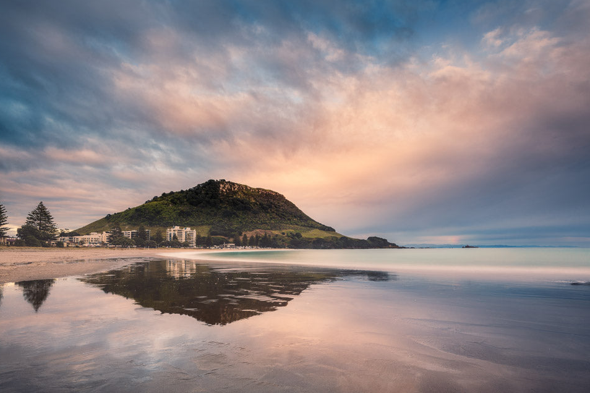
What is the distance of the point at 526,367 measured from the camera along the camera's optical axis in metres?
6.81

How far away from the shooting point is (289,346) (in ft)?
26.1

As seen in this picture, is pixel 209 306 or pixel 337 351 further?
pixel 209 306

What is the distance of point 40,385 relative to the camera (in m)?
5.44

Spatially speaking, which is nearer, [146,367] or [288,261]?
[146,367]

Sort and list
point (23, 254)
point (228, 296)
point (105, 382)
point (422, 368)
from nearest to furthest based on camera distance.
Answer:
point (105, 382) → point (422, 368) → point (228, 296) → point (23, 254)

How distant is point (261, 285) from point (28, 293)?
13.3 metres

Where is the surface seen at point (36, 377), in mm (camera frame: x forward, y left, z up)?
(5790, 5369, -3778)

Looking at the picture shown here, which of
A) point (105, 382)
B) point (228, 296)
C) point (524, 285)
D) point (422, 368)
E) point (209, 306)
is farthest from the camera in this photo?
point (524, 285)

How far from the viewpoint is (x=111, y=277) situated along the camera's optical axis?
78.4 ft

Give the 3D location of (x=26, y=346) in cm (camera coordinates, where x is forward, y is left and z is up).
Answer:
(755, 727, -411)

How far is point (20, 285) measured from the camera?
1809 cm

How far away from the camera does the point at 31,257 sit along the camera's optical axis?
48.8 meters

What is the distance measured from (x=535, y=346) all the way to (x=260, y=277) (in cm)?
2010

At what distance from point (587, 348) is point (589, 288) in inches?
714

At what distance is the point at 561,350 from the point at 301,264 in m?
41.3

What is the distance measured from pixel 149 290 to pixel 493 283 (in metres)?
26.0

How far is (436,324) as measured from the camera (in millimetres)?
10490

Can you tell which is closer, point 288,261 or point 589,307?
point 589,307

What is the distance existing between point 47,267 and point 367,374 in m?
39.0

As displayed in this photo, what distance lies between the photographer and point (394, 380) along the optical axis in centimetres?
598

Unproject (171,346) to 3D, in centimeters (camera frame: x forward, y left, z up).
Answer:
(776, 342, -417)

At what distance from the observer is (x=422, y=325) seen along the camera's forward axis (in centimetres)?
1029
